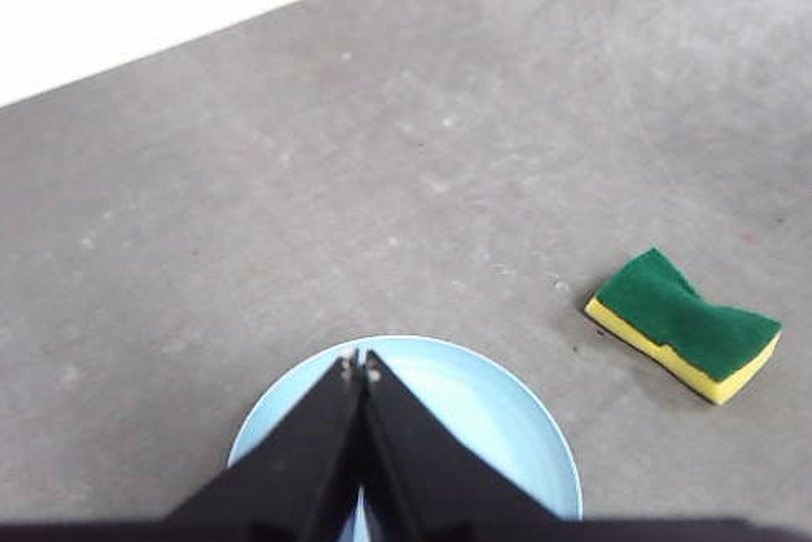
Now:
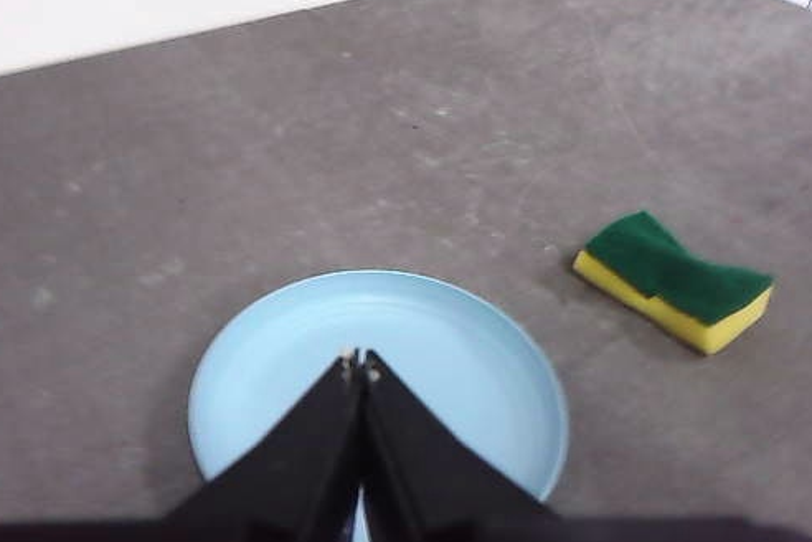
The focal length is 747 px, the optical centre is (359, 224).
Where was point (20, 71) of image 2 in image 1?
[18, 102]
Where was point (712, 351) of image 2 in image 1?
[721, 401]
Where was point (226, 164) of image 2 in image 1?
[235, 203]
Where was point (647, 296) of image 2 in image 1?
[659, 344]
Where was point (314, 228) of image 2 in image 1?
[327, 276]
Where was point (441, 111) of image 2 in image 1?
[447, 122]
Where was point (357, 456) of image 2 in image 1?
on the gripper
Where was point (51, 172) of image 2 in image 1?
[63, 226]
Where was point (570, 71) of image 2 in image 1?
[576, 61]
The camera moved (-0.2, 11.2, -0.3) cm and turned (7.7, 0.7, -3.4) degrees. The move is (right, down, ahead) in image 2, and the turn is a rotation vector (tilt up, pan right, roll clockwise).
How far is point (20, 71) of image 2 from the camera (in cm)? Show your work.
Same point in image 1: (18, 102)
Lens distortion: small
With the camera's turn undone = (18, 102) rotated by (-7.7, -0.7, 3.4) degrees = (17, 183)
Parallax in y = 183 − 71 = 112 px
Pixels from centre = 183 − 224 = -41 px
Depth = (focal length × move down − pixels from centre × move ahead) ÷ parallax = (747 × 11.2 − (-41) × (-0.3)) ÷ 112 = (8366.4 − 12.3) ÷ 112 = 8354.1 ÷ 112 = 74.6 cm
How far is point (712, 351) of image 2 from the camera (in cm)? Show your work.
Same point in image 1: (721, 401)
Lens distortion: small
With the camera's turn undone = (721, 401) rotated by (-7.7, -0.7, 3.4) degrees = (711, 532)
Parallax in y = 532 − 351 = 181 px
Pixels from centre = 532 − 224 = 308 px
Depth = (focal length × move down − pixels from centre × move ahead) ÷ parallax = (747 × 11.2 − 308 × (-0.3)) ÷ 181 = (8366.4 − (-92.4)) ÷ 181 = 8458.8 ÷ 181 = 46.7 cm
